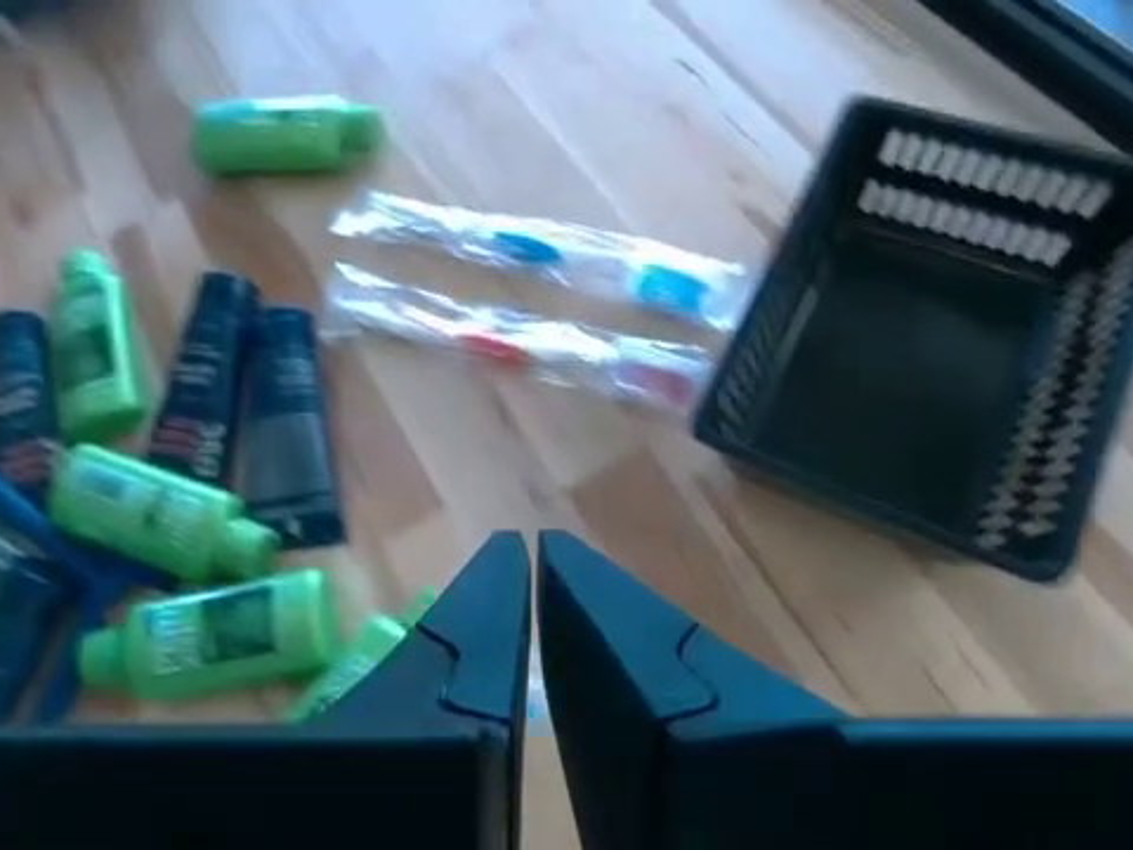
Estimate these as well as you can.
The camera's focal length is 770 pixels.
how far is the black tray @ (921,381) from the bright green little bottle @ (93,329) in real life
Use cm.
35.4 centimetres
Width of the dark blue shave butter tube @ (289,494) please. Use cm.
3.5 centimetres
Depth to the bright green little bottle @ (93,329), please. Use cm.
35.1 centimetres
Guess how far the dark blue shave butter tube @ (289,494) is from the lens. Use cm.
31.5 centimetres
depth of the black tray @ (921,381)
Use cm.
29.5 centimetres
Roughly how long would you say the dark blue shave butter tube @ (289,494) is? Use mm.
105 millimetres
